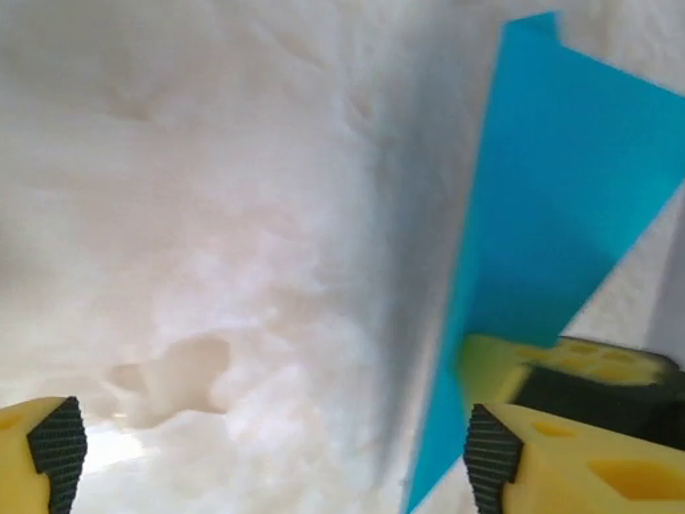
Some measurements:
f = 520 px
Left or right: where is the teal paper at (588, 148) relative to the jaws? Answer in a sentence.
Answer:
From the hand's current position, the teal paper is to the right.
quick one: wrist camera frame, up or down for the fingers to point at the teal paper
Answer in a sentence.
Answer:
Pointing the TCP at the teal paper means moving it in the image up.
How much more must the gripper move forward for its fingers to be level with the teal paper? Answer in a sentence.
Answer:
Only counting the approach direction, the teal paper is forward of the fingertip plane by 3.8 inches.
